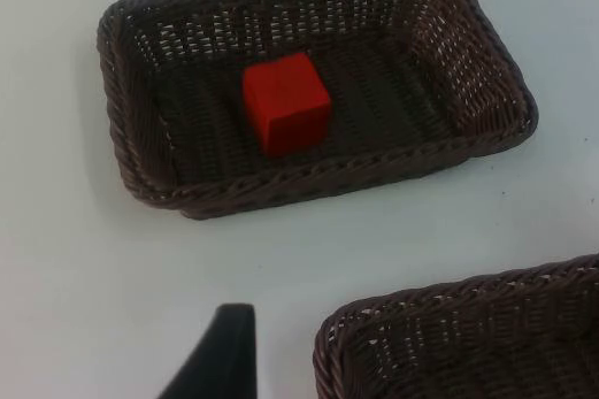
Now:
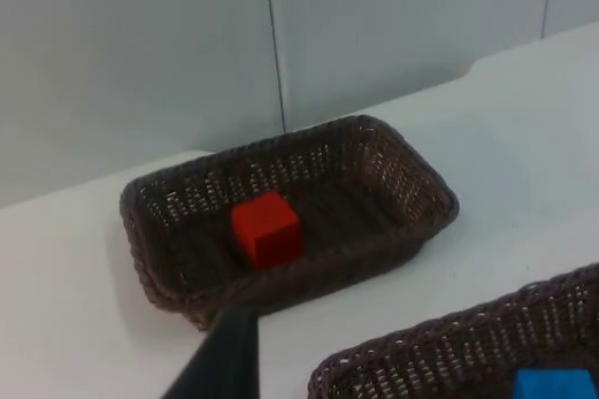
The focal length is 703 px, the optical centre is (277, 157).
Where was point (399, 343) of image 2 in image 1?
[438, 299]
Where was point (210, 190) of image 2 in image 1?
[218, 29]
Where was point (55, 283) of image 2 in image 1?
[8, 115]
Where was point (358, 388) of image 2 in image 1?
[374, 342]
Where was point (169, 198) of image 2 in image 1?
[163, 32]
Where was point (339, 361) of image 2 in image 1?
[360, 312]
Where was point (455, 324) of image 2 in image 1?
[512, 285]
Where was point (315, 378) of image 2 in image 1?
[326, 330]
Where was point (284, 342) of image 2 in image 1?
[286, 247]
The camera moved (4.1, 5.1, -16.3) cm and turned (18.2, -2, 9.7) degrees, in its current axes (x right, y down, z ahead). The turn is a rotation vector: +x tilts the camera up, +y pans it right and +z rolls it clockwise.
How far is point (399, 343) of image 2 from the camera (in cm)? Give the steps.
Match in image 1: (438, 299)
Lens distortion: small
Without the rotation = (438, 299) rotated by (-18.2, 2, -9.7) degrees = (530, 521)
Shift in y = 521 - 343 = 178 px
Pixels from centre = 521 - 157 = 364 px
Depth = (focal length · move down - pixels from centre · move ahead) / shift = (703 · 5.1 - 364 · (-16.3)) / 178 = (3585.3 - (-5933.2)) / 178 = 9518.5 / 178 = 53.5 cm
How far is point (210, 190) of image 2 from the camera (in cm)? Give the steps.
Match in image 1: (218, 29)
Lens distortion: small
Without the rotation = (218, 29) rotated by (-18.2, 2, -9.7) degrees = (241, 263)
Shift in y = 263 - 190 = 73 px
Pixels from centre = 263 - 157 = 106 px
Depth = (focal length · move down - pixels from centre · move ahead) / shift = (703 · 5.1 - 106 · (-16.3)) / 73 = (3585.3 - (-1727.8)) / 73 = 5313.1 / 73 = 72.8 cm
